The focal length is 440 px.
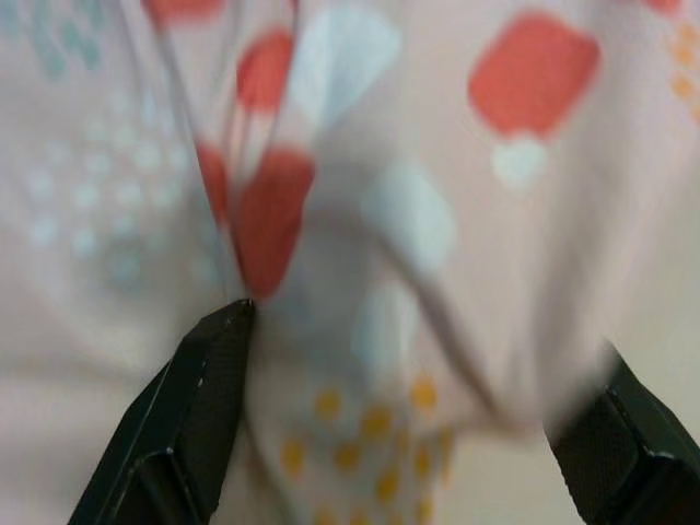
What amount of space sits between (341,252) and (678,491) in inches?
2.57

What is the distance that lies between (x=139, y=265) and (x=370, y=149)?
61 millimetres

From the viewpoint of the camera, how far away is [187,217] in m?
0.11

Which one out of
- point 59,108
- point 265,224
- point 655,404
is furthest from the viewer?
point 59,108

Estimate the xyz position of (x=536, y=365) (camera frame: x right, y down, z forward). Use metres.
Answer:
(0.032, 0.018, 0.075)

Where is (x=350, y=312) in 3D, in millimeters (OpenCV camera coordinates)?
(1, 10, 85)

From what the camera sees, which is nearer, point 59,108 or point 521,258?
point 521,258

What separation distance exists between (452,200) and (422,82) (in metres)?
0.02

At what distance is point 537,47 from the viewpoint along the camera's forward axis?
0.08 m

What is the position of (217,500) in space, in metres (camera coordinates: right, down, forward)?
(-0.023, 0.044, 0.080)

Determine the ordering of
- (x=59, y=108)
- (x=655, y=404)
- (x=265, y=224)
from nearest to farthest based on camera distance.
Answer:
(x=655, y=404), (x=265, y=224), (x=59, y=108)

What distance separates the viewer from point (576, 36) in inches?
3.18

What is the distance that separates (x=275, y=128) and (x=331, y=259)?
0.03 m

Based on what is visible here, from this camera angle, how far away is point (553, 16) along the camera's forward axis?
0.269 ft

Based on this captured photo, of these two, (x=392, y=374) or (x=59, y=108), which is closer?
(x=392, y=374)

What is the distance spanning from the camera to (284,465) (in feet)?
0.30

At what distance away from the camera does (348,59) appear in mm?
88

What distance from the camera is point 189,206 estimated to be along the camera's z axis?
108 mm

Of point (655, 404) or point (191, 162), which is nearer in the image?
point (655, 404)

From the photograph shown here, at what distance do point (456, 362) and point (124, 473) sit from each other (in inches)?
2.17

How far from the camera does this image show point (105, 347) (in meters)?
0.10

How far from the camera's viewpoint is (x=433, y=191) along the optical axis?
7.7cm

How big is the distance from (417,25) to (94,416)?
0.344ft
